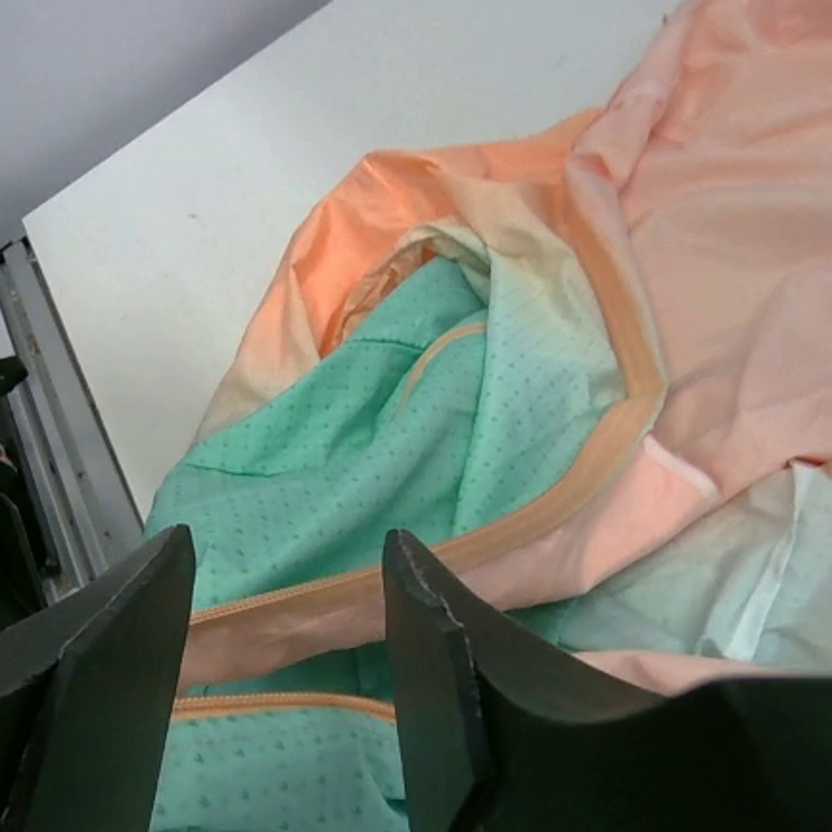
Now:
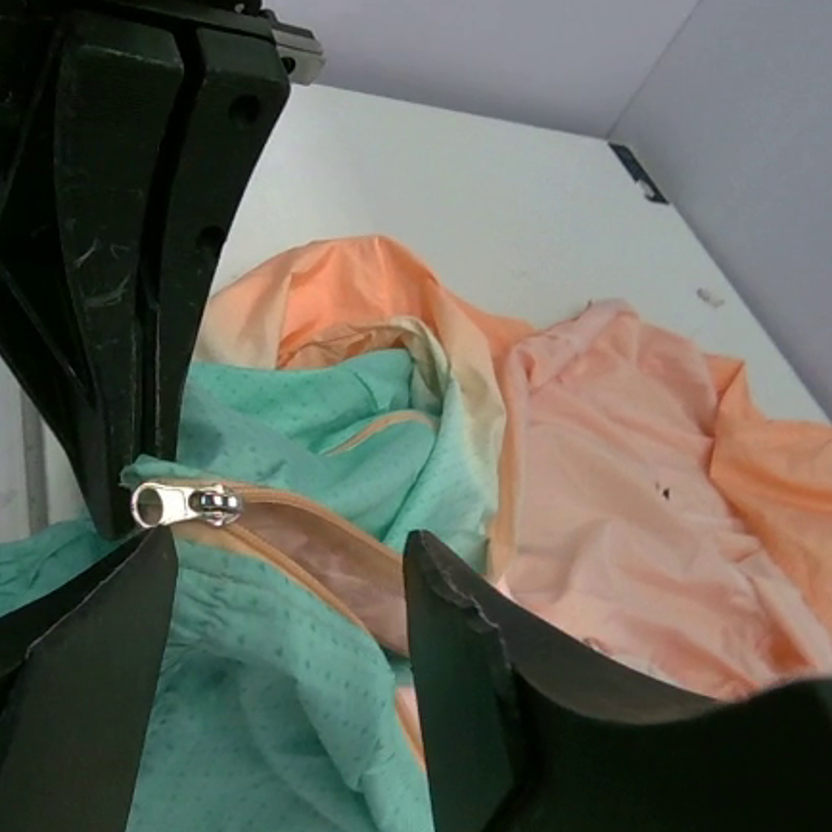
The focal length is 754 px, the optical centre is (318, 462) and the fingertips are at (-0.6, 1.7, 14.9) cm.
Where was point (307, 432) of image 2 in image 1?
[353, 426]
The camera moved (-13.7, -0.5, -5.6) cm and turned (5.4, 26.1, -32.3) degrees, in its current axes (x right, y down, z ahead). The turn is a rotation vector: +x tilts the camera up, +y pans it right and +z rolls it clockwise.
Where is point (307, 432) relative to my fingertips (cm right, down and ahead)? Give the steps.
Match in image 1: (353, 426)
Lens distortion: small
Without the rotation = (353, 426) rotated by (-5.4, -26.1, 32.3) degrees = (6, 419)
Parallax in x = 6 - 307 = -301 px
Pixels from centre = 6 - 318 = -312 px
Depth = (focal length * move right - pixels from centre * move ahead) / parallax = (754 * (-13.7) - (-312) * (-5.6)) / (-301) = (-10329.8 - 1747.2) / (-301) = -12077 / (-301) = 40.1 cm
Right of the camera = (x - centre x) * depth / focal length = (307 - 318) * 40.1 / 754 = -0.6 cm
Down from the camera = (y - centre y) * depth / focal length = (432 - 462) * 40.1 / 754 = -1.6 cm
Offset = (right, down, depth) - fingertips = (-0.6, -1.6, 40.1) - (-0.6, 1.7, 14.9) = (0.0, -3.3, 25.2) cm
Is that point where the fingertips would close? no
